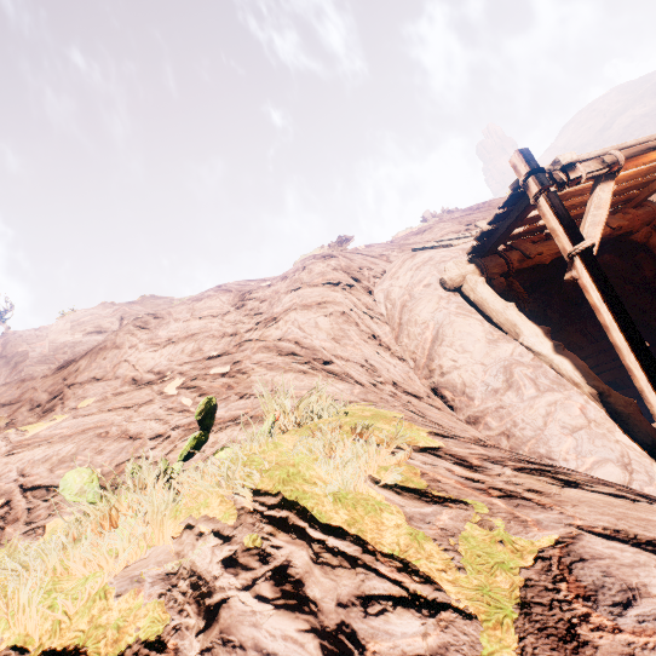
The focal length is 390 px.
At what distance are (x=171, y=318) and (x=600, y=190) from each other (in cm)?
917

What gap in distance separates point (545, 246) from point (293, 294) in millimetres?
5100

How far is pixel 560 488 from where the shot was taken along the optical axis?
5.31ft

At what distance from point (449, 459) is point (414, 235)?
10.5 m

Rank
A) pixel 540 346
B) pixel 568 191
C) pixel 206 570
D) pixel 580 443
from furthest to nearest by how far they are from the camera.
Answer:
pixel 568 191 → pixel 540 346 → pixel 580 443 → pixel 206 570

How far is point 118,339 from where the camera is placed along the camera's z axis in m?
9.71

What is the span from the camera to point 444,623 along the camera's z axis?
2.94 feet

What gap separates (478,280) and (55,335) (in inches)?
1324

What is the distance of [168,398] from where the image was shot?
5.81 m

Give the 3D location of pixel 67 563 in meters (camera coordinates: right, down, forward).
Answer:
(-0.83, 0.75, 1.27)

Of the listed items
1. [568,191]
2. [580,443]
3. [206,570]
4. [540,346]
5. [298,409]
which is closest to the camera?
[206,570]

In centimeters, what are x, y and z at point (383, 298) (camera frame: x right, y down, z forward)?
(111, -60, 772)

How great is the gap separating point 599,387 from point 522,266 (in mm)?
2930

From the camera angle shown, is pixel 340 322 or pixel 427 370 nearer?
pixel 427 370

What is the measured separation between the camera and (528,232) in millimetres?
7225

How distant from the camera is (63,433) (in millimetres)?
5668

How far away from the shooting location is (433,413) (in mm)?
5504

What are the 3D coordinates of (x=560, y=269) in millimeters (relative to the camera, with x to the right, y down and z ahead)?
(5931, -1502, 9750)

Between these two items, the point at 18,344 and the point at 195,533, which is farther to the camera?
the point at 18,344

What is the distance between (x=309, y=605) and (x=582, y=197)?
8110mm

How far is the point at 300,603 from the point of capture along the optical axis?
0.97 meters

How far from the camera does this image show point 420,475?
5.47 ft

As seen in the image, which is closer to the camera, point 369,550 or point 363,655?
point 363,655
